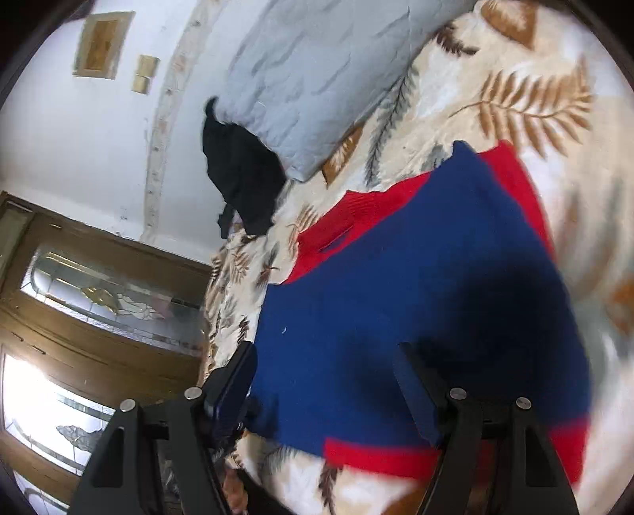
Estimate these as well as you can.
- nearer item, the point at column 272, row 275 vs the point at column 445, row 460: the point at column 445, row 460
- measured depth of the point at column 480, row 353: 11.8cm
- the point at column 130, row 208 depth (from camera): 106.0cm
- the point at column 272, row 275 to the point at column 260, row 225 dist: 20.9cm
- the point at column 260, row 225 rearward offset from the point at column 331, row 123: 29.4cm
